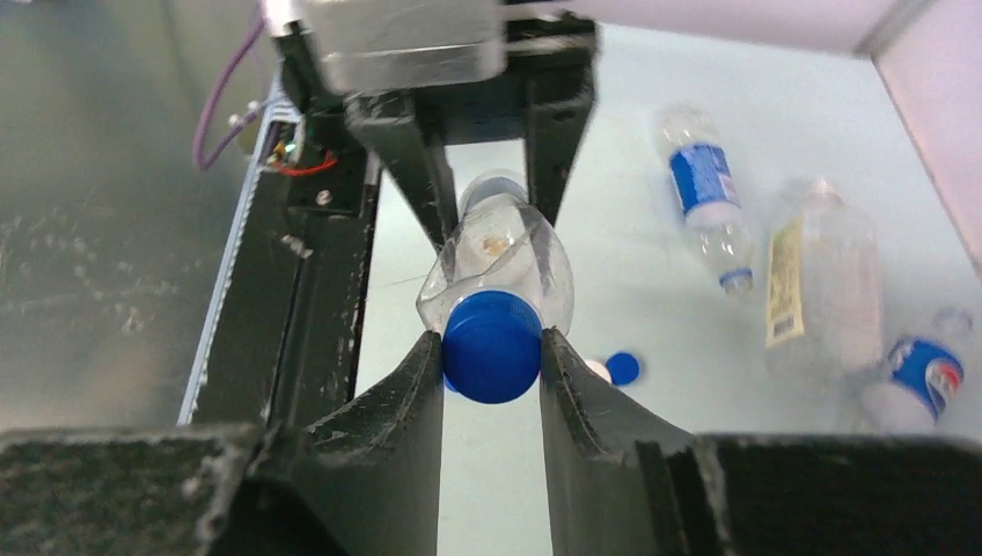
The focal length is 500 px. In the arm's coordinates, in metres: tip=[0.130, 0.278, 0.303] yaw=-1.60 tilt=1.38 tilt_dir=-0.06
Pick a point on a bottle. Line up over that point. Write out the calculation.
Bottle: pixel (496, 294)
Going straight down, the gripper lands at: (492, 338)
Gap right in the picture ≈ 0.000 m
Gap up in the picture ≈ 0.009 m
Picture right, in the arm's axes = (cos(yaw), sin(yaw)) = (cos(-1.60), sin(-1.60)) = (-0.029, -1.000)
Picture up, in the arm's axes = (-sin(yaw), cos(yaw)) = (1.000, -0.029)
Move = gap right * picture right + gap up * picture up = 0.000 * (-0.029, -1.000) + 0.009 * (1.000, -0.029) = (0.009, 0.000) m
New position = tip + move = (0.130, 0.278) + (0.009, 0.000) = (0.139, 0.278) m
Distance to move = sqrt(0.009^2 + 0.000^2) = 0.009 m
Lined up to begin with (within 0.02 m)? 0.009 < 0.02, so yes
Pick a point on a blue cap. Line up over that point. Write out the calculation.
Blue cap: pixel (492, 336)
Going straight down, the gripper lands at: (492, 338)
Gap right in the picture ≈ -0.002 m
Gap up in the picture ≈ -0.006 m
Picture right, in the arm's axes = (cos(yaw), sin(yaw)) = (cos(-1.60), sin(-1.60)) = (-0.029, -1.000)
Picture up, in the arm's axes = (-sin(yaw), cos(yaw)) = (1.000, -0.029)
Move = gap right * picture right + gap up * picture up = -0.002 * (-0.029, -1.000) + (-0.006) * (1.000, -0.029) = (-0.006, 0.002) m
New position = tip + move = (0.130, 0.278) + (-0.006, 0.002) = (0.124, 0.280) m
Distance to move = sqrt((-0.006)^2 + 0.002^2) = 0.006 m
Lined up to begin with (within 0.02 m)? 0.006 < 0.02, so yes
